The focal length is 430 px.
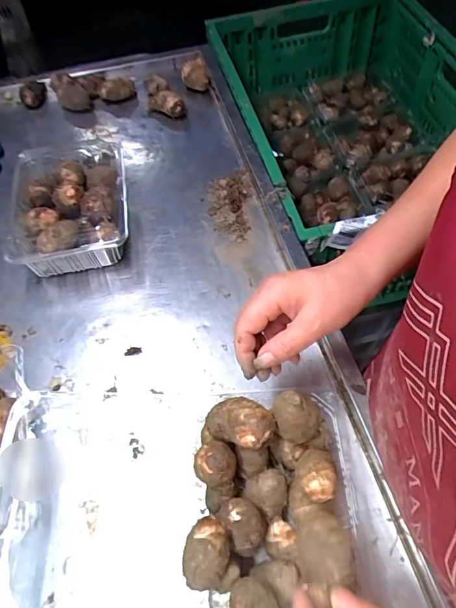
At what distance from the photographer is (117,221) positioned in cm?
47.7

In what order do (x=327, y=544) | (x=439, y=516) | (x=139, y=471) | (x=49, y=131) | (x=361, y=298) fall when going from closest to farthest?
(x=439, y=516) → (x=327, y=544) → (x=361, y=298) → (x=139, y=471) → (x=49, y=131)

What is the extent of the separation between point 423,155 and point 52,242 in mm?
663

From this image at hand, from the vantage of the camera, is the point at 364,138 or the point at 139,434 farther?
the point at 364,138

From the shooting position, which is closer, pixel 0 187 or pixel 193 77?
pixel 0 187

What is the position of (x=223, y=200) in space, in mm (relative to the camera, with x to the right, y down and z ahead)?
(-5, -132, 552)

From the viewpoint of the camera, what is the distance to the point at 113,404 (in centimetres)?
41.9

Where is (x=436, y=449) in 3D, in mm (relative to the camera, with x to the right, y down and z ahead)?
(104, 72, 215)

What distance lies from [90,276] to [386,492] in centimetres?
37.6

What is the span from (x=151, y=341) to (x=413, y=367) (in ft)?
0.931

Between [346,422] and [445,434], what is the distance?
199 millimetres

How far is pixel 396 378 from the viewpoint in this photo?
26.4 cm

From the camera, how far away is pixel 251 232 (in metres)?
0.524

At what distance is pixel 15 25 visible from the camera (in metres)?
1.391

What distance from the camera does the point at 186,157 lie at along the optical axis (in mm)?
591

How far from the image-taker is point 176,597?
1.118 ft

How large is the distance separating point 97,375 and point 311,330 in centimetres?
23.2

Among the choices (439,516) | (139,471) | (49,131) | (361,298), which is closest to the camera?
(439,516)

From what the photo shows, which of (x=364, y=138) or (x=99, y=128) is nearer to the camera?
(x=99, y=128)

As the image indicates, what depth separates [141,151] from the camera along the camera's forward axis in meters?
0.607

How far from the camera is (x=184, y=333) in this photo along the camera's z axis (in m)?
0.458

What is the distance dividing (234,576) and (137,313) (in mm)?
268

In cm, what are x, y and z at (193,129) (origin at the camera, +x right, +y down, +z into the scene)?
(-4.9, -24.9, 61.6)
